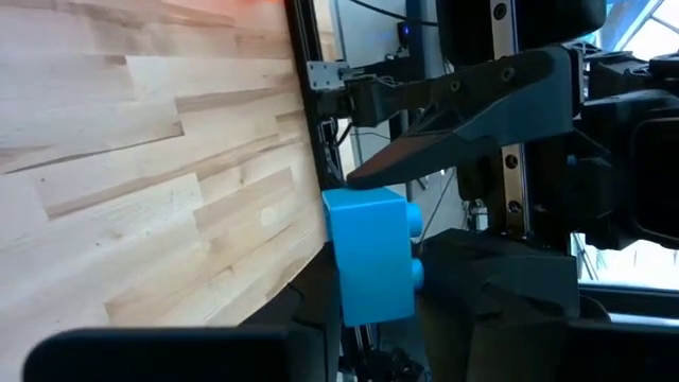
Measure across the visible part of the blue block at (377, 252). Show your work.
Physical size ~ 1.9 cm
Endpoints: (336, 259), (410, 247)
Apparent size = sqrt((410 - 336)**2 + (259 - 247)**2) = 75 px
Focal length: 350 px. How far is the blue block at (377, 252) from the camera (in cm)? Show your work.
Depth = focal length * physical size / apparent size = 350 * 1.9 / 75 = 8.9 cm
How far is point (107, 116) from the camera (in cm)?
32.1
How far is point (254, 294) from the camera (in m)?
0.498
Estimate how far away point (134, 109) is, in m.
0.344
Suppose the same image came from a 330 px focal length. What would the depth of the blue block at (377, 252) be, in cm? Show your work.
Depth = focal length * physical size / apparent size = 330 * 1.9 / 75 = 8.4 cm
